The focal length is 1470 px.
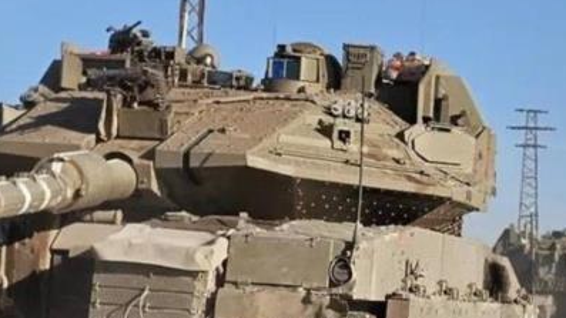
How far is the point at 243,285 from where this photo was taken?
32.5 feet

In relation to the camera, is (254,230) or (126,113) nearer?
(254,230)

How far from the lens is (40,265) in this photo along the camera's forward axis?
10.8 m

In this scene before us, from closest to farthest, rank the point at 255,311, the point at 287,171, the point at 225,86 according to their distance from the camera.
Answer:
1. the point at 255,311
2. the point at 287,171
3. the point at 225,86

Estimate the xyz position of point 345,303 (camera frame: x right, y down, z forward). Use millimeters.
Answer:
(414, 952, 9693)

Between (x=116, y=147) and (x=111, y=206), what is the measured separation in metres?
0.56

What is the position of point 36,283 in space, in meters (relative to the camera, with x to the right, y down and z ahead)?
(-1.81, 0.91, 10.86)

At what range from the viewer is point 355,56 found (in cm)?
1464

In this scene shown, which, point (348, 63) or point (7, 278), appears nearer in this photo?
point (7, 278)

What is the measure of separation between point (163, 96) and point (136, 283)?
3.03 metres

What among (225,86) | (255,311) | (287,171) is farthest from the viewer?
(225,86)

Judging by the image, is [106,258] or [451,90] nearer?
[106,258]

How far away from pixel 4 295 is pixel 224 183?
202 centimetres

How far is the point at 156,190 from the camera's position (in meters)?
11.8

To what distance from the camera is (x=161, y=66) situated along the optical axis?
13.8 metres

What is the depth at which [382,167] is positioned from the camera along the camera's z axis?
494 inches

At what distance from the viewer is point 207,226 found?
420 inches

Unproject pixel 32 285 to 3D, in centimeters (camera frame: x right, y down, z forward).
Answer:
(-184, 93, 1085)

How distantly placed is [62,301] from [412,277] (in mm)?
2581

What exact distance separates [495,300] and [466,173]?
1.23 meters

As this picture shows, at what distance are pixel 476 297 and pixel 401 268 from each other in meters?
2.15

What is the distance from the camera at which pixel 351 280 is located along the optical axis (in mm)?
9682

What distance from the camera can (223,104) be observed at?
13.1 meters
